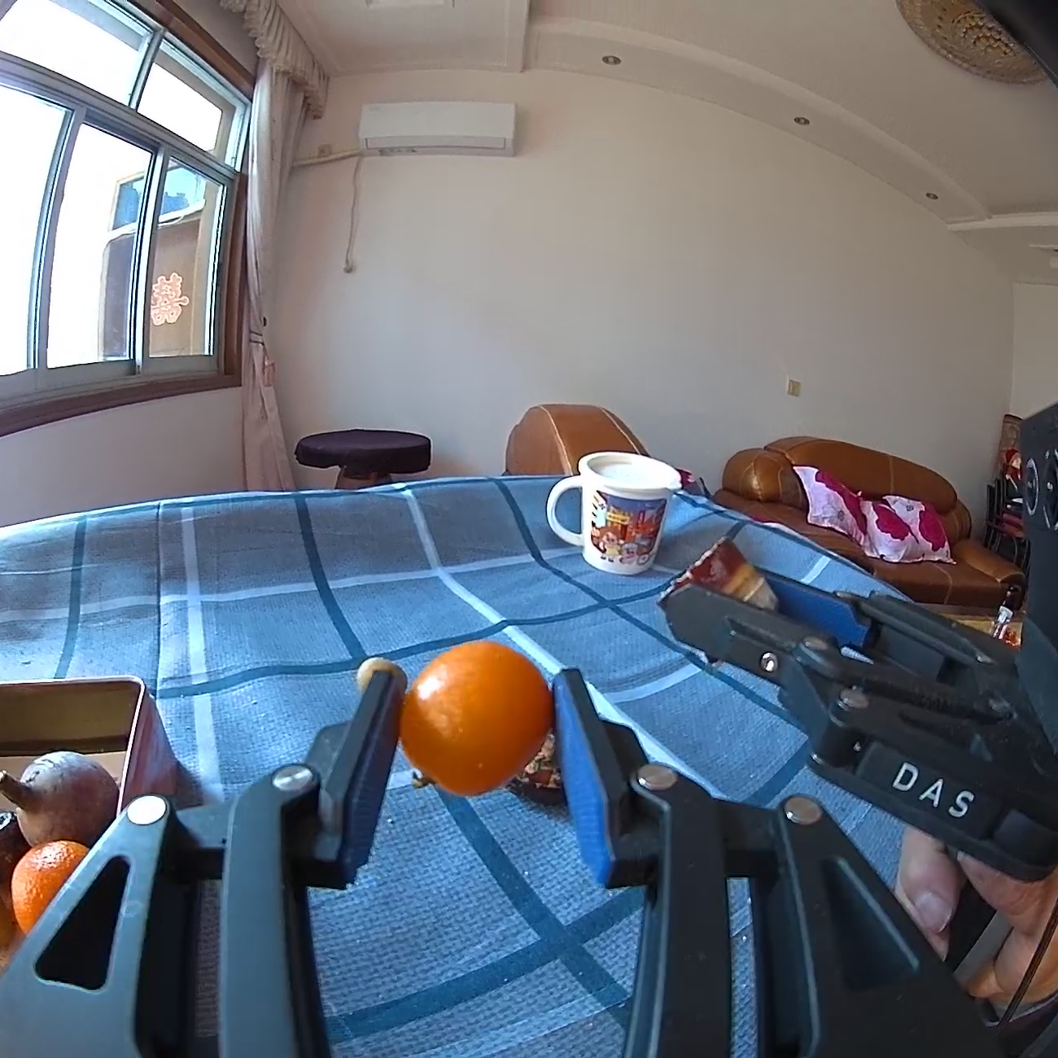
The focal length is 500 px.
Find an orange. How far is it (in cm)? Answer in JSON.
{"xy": [478, 710], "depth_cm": 10.8}
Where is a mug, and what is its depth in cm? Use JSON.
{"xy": [627, 490], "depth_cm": 42.3}
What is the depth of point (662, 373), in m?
2.34
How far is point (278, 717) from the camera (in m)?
0.24
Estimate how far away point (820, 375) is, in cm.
227.9
